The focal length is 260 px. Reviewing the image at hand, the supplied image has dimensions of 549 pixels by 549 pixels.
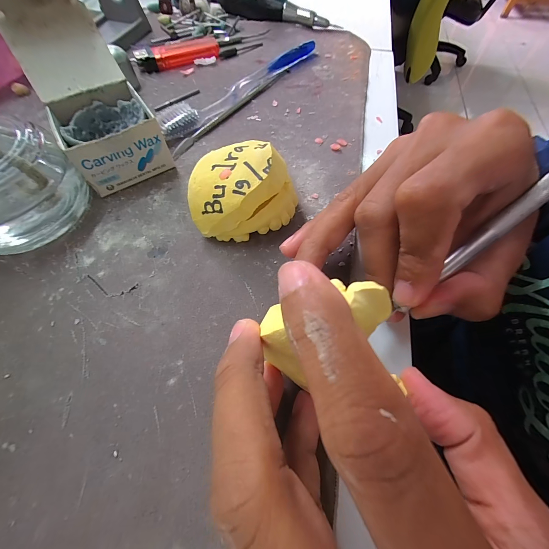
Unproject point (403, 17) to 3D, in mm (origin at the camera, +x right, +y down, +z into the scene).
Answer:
(458, -915, 937)

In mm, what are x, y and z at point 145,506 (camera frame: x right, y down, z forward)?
(-49, 88, 100)

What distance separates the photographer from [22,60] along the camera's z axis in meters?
0.160

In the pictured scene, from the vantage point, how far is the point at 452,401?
0.093 meters

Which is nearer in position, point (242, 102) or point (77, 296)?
point (77, 296)

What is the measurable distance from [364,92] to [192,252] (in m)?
0.211

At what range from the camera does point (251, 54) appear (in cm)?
26.8

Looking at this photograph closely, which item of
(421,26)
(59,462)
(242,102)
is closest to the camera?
(59,462)

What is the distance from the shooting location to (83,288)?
143 mm

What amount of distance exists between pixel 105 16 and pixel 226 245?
0.344 m

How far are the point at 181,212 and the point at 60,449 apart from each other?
13.0 centimetres

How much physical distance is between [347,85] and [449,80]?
1996 mm

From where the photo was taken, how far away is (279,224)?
0.152 m

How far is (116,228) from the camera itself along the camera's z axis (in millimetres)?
163

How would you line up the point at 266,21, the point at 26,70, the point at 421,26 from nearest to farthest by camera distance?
the point at 26,70, the point at 266,21, the point at 421,26

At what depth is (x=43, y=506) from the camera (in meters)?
0.100

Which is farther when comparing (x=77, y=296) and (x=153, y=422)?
(x=77, y=296)

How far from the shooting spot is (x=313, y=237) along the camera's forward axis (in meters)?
0.119

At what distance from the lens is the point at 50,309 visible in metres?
0.138

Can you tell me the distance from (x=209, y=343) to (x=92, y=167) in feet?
0.417

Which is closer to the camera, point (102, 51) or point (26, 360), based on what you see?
point (26, 360)

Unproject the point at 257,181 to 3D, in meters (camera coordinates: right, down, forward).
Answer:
(-0.009, -0.047, 0.134)

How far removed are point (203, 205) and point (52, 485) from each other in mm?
135
